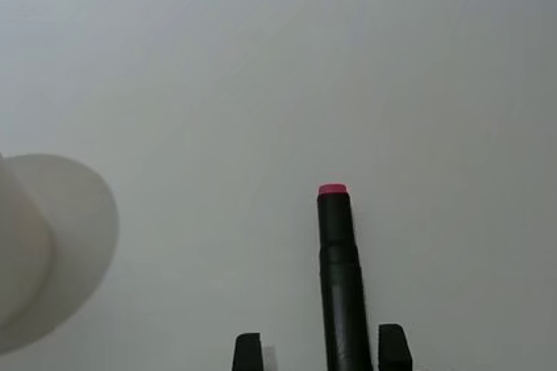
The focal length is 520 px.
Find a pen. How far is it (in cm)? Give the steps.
Location: (340, 307)
Opposite edges: (325, 323), (366, 318)
Span in the image = √((366 − 325)² + (323 − 318)²) = 41 px
Physical span ≈ 1.5 cm
Distance from the camera = focal length × physical span ÷ span in the image = 520 × 1.5 ÷ 41 = 19.0 cm
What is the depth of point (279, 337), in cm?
19.7
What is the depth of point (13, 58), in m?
0.28
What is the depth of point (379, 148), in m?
0.24
